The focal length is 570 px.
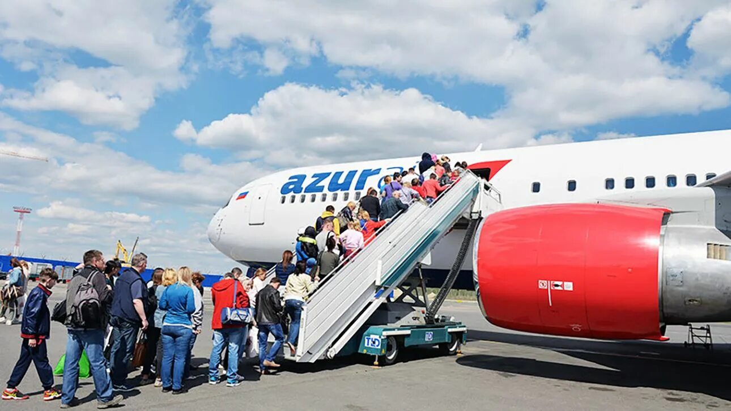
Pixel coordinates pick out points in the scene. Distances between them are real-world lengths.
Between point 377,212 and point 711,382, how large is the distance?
20.6ft

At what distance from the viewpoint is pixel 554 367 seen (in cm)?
988

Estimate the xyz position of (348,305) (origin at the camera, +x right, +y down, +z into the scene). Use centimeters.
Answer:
(-26, 155, 891)

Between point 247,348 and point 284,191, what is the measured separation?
7276 millimetres

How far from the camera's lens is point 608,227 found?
7.62 m

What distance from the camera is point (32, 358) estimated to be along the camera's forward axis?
6465 millimetres

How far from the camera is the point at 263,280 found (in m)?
9.24

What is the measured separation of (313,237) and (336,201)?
3.95 m

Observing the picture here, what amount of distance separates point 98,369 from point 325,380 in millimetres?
2990

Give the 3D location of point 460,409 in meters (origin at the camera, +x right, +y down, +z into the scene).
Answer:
(1.07, 2.28, 6.42)

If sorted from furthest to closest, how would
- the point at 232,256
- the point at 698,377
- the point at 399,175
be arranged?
the point at 232,256
the point at 399,175
the point at 698,377

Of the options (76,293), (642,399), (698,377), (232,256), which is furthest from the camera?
(232,256)

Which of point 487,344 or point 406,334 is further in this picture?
point 487,344

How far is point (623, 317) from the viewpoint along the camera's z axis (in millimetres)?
7387

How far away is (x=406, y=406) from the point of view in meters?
6.49

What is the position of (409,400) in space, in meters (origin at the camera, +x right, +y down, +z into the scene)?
(0.53, 2.32, 6.80)

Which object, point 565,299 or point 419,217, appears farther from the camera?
point 419,217

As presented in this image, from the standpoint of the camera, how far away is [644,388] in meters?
8.06

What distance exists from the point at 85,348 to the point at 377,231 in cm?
503

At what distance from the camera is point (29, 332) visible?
6410mm

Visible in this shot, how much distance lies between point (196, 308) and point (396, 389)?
2.74 metres

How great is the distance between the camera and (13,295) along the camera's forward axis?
46.4 ft

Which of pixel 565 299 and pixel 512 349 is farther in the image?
pixel 512 349
